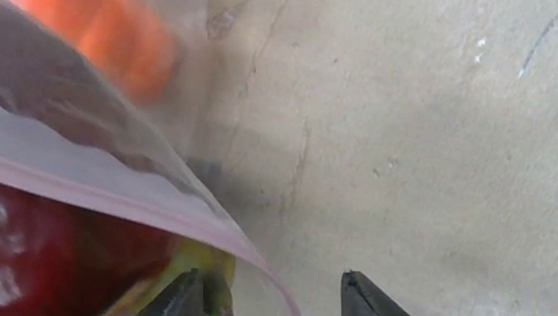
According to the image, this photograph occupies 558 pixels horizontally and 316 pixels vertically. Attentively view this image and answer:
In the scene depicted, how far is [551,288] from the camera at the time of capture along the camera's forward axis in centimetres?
18.3

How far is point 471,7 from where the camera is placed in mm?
200

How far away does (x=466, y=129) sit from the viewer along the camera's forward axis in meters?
0.201

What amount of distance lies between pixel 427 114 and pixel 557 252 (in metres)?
0.063

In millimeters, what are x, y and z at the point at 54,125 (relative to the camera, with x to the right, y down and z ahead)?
(-44, -6, 115)

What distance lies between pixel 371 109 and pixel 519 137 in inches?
2.22

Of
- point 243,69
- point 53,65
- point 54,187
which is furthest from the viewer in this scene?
point 243,69

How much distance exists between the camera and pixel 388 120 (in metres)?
0.220

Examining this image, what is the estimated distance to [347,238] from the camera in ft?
0.761

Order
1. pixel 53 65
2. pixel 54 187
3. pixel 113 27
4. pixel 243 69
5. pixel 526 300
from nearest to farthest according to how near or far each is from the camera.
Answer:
pixel 54 187, pixel 53 65, pixel 526 300, pixel 113 27, pixel 243 69

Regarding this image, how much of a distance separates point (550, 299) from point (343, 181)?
8.6cm

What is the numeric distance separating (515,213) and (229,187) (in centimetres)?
13.0

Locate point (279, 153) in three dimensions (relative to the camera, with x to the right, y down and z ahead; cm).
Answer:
(0.0, -0.1, 25.4)

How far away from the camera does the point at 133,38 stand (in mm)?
250

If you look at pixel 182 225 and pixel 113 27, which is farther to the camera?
pixel 113 27

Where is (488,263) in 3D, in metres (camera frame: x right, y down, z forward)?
(0.070, 0.036, 0.196)

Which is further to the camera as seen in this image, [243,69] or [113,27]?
[243,69]

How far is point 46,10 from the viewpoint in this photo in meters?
0.235

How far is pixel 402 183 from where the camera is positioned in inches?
8.52

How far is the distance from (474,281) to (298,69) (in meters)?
0.109

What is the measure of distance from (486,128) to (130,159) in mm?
124

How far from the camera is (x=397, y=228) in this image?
21.8 centimetres
